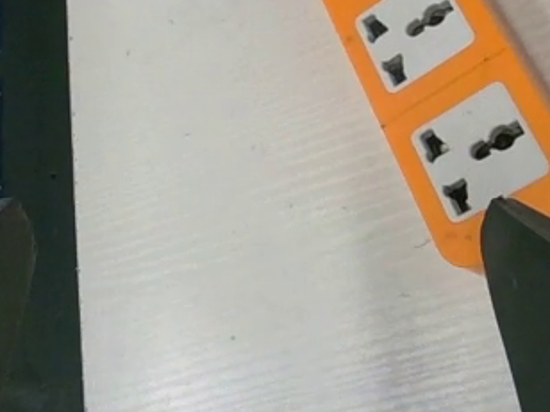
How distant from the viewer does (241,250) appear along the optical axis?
311 millimetres

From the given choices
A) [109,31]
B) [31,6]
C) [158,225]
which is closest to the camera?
[158,225]

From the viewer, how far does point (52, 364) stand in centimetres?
35.9

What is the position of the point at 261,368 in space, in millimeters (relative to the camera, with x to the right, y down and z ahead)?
(-6, 60, 297)

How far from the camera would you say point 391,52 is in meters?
0.26

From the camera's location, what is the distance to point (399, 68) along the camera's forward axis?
0.852 feet

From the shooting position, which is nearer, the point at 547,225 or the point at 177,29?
the point at 547,225

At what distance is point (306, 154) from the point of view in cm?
30.3

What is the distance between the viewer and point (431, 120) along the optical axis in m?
0.24

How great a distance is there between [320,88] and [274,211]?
53mm

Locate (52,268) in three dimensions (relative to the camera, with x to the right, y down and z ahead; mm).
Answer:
(-108, 29, 373)

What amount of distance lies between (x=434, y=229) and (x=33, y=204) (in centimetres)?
23.2

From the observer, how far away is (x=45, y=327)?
0.37 m

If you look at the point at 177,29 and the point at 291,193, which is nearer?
the point at 291,193

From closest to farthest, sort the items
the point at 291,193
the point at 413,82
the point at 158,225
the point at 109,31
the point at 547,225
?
the point at 547,225
the point at 413,82
the point at 291,193
the point at 158,225
the point at 109,31

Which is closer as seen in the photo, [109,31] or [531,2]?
[531,2]

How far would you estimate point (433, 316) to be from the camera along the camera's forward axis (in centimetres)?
26.3

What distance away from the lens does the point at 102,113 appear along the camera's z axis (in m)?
0.38

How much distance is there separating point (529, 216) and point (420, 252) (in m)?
0.14

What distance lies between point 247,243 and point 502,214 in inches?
7.00

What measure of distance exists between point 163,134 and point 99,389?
0.12 metres

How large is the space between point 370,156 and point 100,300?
14.3cm

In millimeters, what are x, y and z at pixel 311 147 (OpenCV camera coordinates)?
(13, -24, 303)
